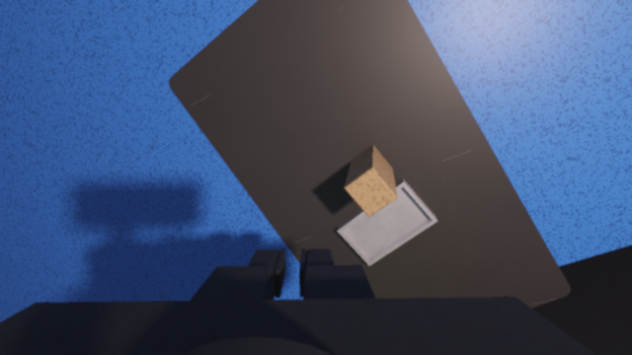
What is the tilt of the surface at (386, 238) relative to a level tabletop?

0°.

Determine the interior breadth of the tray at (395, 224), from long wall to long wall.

0.046 m.

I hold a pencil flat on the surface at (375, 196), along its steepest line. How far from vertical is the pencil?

90°.

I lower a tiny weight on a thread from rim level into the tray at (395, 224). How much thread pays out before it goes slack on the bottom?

0.008 m.

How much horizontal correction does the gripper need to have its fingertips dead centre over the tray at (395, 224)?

0.078 m.

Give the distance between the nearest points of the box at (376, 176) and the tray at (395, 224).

0.014 m.

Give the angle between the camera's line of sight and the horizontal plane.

69°.

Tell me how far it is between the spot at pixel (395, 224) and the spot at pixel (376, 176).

0.111 m.

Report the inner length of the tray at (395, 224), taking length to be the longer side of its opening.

0.079 m.

